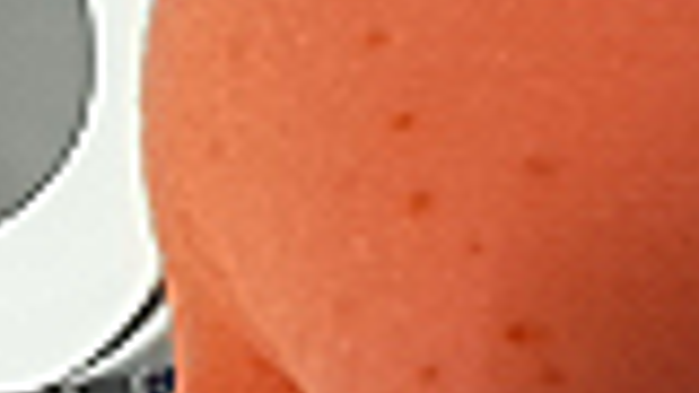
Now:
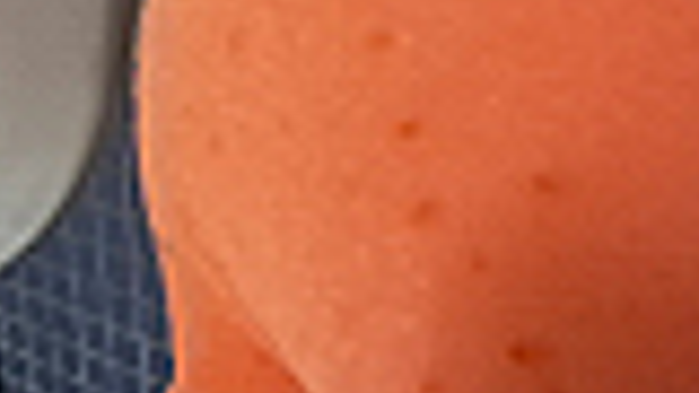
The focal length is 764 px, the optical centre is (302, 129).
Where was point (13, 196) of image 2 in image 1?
hidden
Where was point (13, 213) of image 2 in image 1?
hidden
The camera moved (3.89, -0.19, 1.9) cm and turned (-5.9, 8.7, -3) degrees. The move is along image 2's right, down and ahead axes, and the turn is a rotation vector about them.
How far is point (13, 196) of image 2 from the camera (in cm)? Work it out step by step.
Same point in image 1: hidden, so can't triangulate
Depth by eye ≈ 24.1 cm
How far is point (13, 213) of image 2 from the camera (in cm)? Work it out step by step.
Same point in image 1: hidden, so can't triangulate
Depth by eye ≈ 25.1 cm
